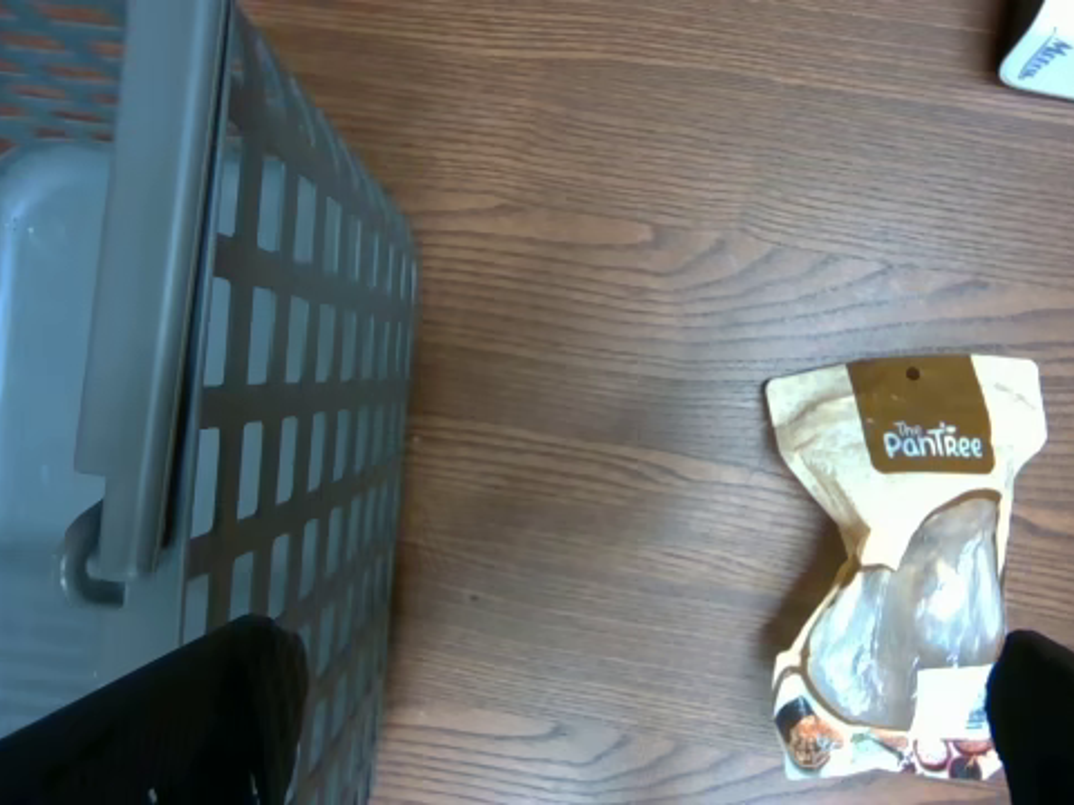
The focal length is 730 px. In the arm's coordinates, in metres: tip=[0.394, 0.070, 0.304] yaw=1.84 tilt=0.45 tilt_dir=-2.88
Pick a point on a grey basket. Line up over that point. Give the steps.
Grey basket: pixel (168, 249)
Going straight down, the gripper lands at: (638, 460)
Error right in the image ~ -0.094 m
Error up in the image ~ 0.064 m
Image right, in the arm's axes = (cos(yaw), sin(yaw)) = (cos(1.84), sin(1.84)) = (-0.266, 0.964)
Image up, in the arm's axes = (-sin(yaw), cos(yaw)) = (-0.964, -0.266)
Move = error right * image right + error up * image up = -0.094 * (-0.266, 0.964) + 0.064 * (-0.964, -0.266) = (-0.037, -0.108) m
Target = tip + move = (0.394, 0.070) + (-0.037, -0.108) = (0.357, -0.038) m
Distance to move = sqrt((-0.037)**2 + (-0.108)**2) = 0.114 m
Lined up already (within 0.02 m)? 0.114 >= 0.02, so no
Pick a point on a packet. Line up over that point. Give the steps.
Packet: pixel (909, 432)
Going straight down, the gripper lands at: (638, 460)
Error right in the image ~ 0.140 m
Error up in the image ~ 0.018 m
Image right, in the arm's axes = (cos(yaw), sin(yaw)) = (cos(1.84), sin(1.84)) = (-0.266, 0.964)
Image up, in the arm's axes = (-sin(yaw), cos(yaw)) = (-0.964, -0.266)
Move = error right * image right + error up * image up = 0.140 * (-0.266, 0.964) + 0.018 * (-0.964, -0.266) = (-0.055, 0.130) m
Target = tip + move = (0.394, 0.070) + (-0.055, 0.130) = (0.339, 0.200) m
Distance to move = sqrt((-0.055)**2 + 0.130**2) = 0.141 m
Lined up already (within 0.02 m)? 0.141 >= 0.02, so no
